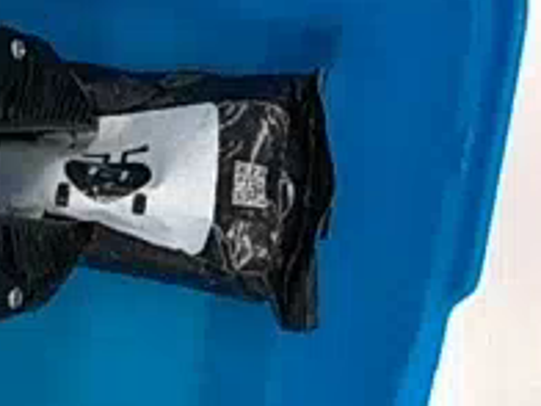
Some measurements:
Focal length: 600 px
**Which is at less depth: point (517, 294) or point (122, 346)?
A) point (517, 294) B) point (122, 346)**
B) point (122, 346)

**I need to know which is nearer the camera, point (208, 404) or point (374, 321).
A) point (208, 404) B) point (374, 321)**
B) point (374, 321)

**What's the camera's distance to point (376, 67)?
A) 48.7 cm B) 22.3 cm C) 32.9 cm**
B) 22.3 cm

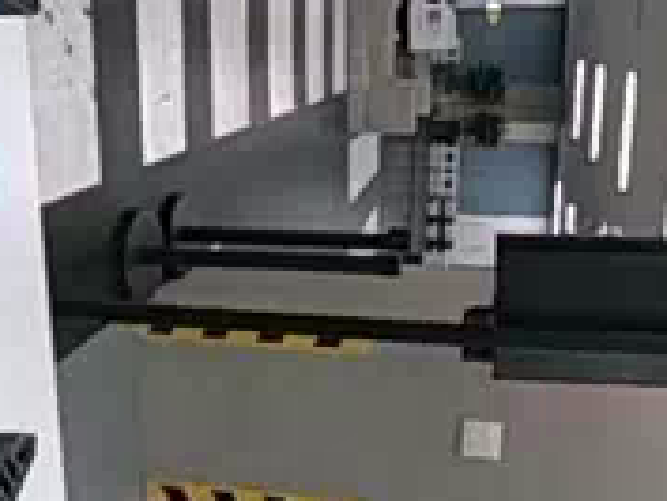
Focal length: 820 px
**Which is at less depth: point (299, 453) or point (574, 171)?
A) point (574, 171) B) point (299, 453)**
B) point (299, 453)

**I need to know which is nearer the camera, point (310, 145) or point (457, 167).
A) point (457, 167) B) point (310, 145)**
B) point (310, 145)

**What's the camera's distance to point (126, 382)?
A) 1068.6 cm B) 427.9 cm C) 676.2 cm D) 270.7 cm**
D) 270.7 cm

